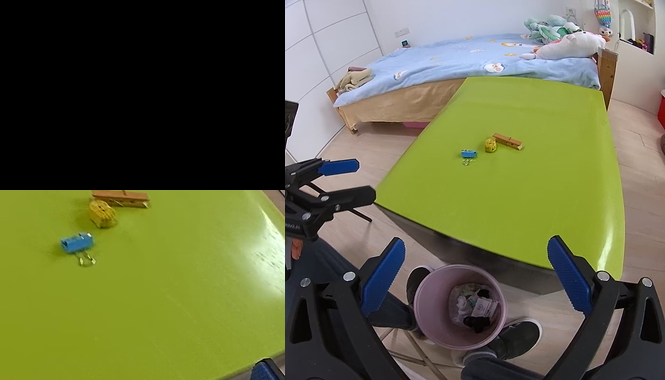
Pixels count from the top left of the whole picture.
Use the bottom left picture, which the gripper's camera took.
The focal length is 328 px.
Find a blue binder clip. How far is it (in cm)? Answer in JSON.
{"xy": [76, 244], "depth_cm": 28.6}
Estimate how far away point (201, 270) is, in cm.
30.3
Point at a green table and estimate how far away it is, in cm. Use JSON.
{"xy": [18, 320], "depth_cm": 24.1}
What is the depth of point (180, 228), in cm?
33.2
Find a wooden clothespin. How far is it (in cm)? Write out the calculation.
Position in the image: (121, 197)
Opposite edges: (91, 195), (149, 201)
Size in the image = √((149 − 91)² + (201 − 195)²) = 58 px
True size ≈ 6.1 cm
Distance = focal length × true size ÷ size in the image = 328 × 6.1 ÷ 58 = 34.5 cm
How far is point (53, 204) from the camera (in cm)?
32.2
